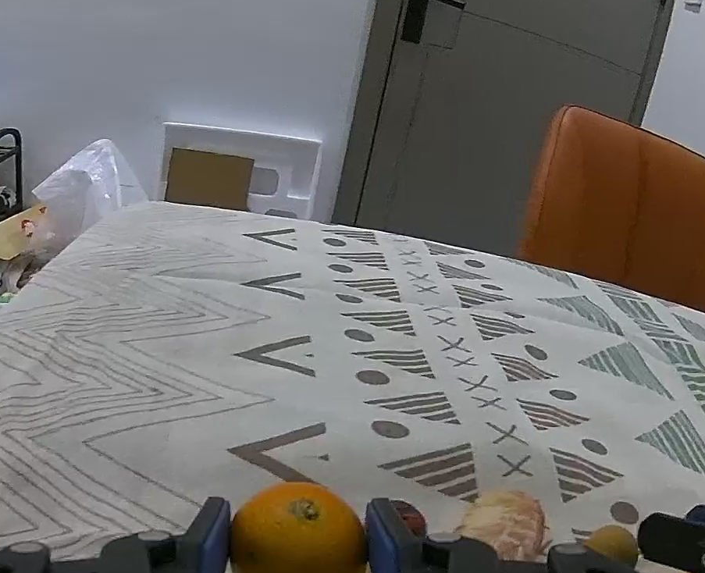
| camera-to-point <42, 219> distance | 1.46m |
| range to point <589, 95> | 1.62m |
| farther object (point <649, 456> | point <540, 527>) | point <649, 456> |
